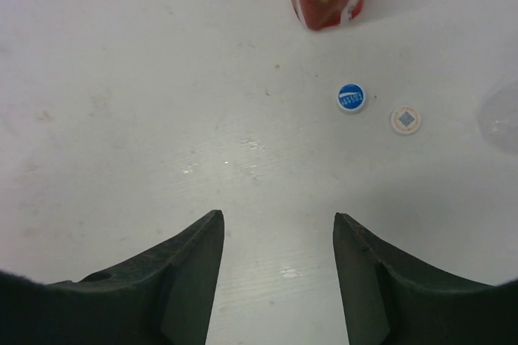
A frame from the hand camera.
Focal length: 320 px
Prompt: If you cut the photo in half but wanted to keep the small white cap at (405, 119), which half would you throw away, right or left?
Response: Left

Prompt: If the blue-and-white bottle cap at (350, 97) were slid sideways to the farther side edge of the photo, which edge would it reach, left or right?
Response: Left

